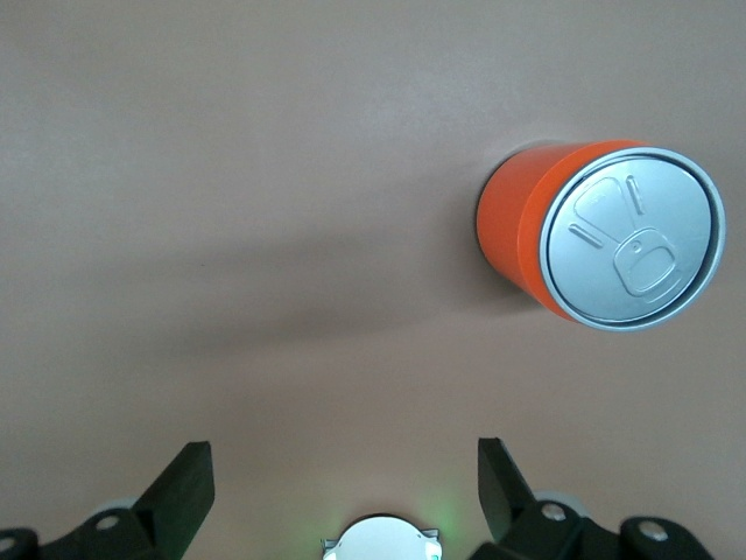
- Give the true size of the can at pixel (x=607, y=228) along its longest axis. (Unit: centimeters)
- 24.1 centimeters or so.
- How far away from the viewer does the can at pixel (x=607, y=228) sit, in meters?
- About 0.388 meters.
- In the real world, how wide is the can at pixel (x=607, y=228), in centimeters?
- Approximately 16.7 centimeters.
